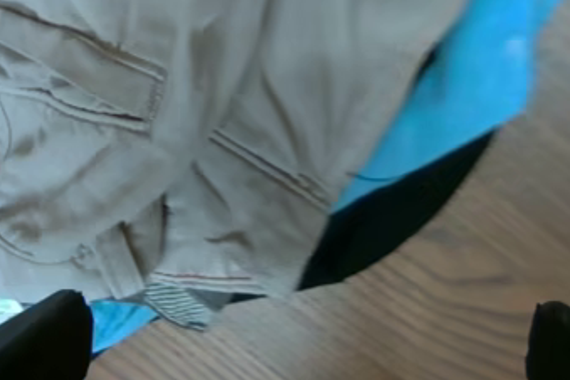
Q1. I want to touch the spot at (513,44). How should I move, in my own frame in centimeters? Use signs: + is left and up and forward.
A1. -7.2, +1.4, +11.9

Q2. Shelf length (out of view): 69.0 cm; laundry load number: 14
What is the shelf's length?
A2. The shelf is 69.0 cm long.

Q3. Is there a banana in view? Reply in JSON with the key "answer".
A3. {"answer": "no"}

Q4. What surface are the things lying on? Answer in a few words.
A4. A brown wood-grain surface

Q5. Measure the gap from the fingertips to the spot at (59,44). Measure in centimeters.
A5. 13.0

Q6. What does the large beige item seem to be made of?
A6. It seems to be made of woven fabric.

